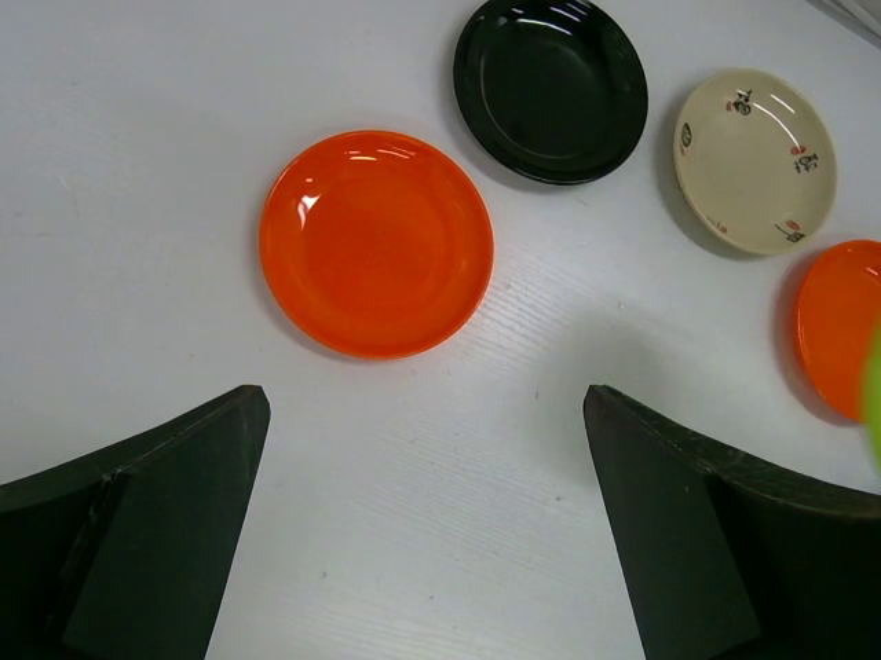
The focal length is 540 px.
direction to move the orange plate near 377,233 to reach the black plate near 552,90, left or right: right
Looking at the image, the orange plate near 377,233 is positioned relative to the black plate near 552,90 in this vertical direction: down.
